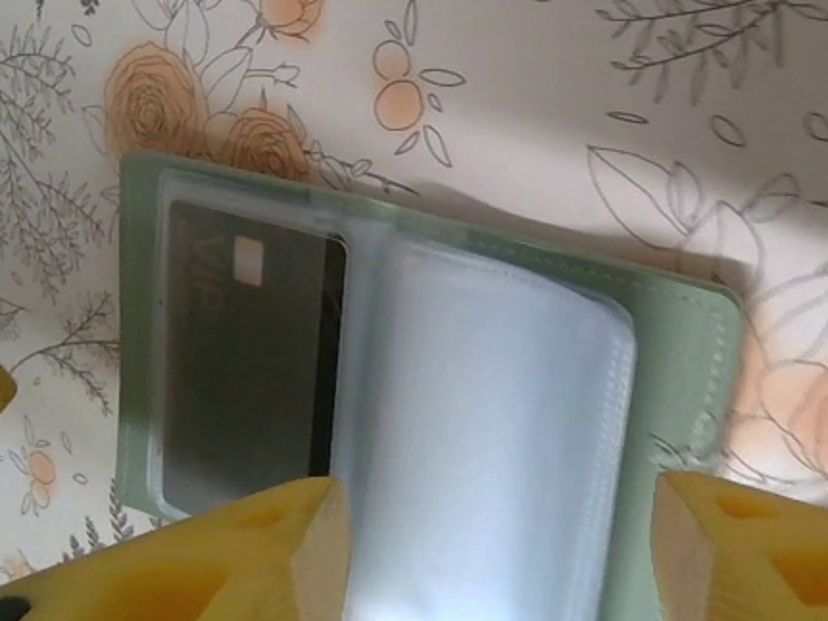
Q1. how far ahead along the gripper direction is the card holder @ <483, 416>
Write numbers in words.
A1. Two inches.

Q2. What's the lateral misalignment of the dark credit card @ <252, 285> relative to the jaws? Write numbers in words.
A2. Two inches left.

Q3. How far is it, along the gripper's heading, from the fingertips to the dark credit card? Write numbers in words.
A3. Three inches.

